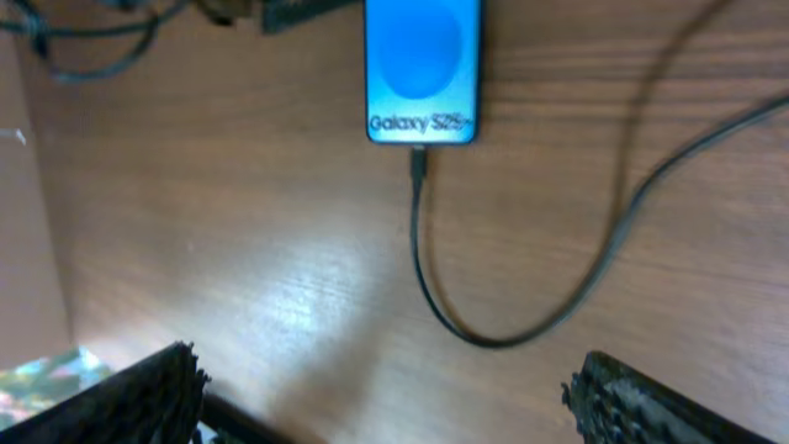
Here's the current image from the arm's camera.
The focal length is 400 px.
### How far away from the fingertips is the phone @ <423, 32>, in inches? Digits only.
7.2

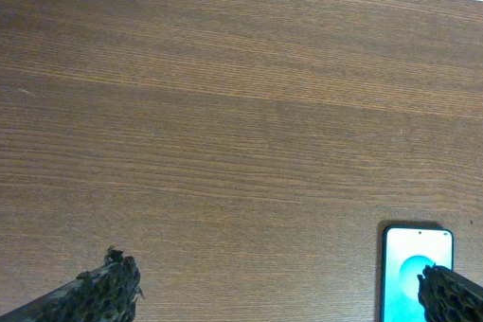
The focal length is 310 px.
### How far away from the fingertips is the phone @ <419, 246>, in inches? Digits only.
10.7

